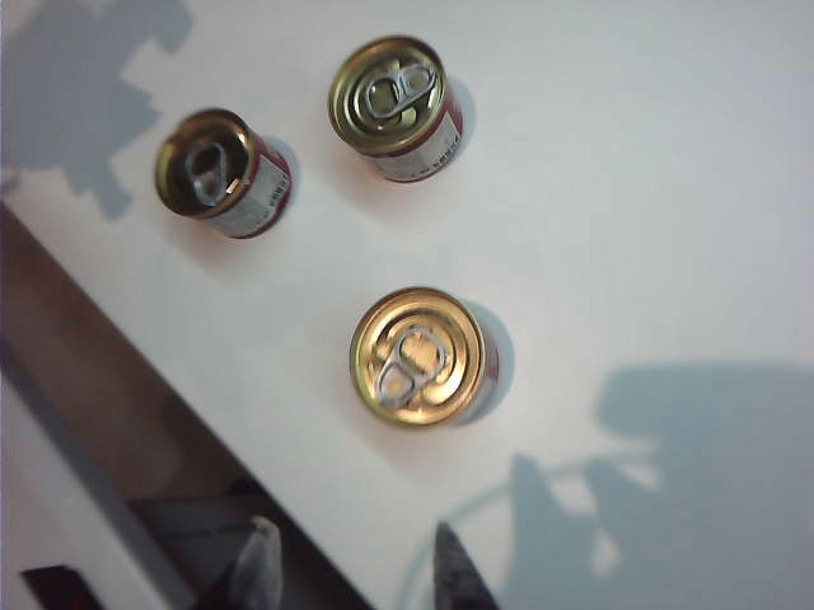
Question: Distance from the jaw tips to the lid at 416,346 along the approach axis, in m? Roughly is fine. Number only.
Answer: 0.12

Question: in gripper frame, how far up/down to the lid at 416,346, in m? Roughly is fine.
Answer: 0.05 down

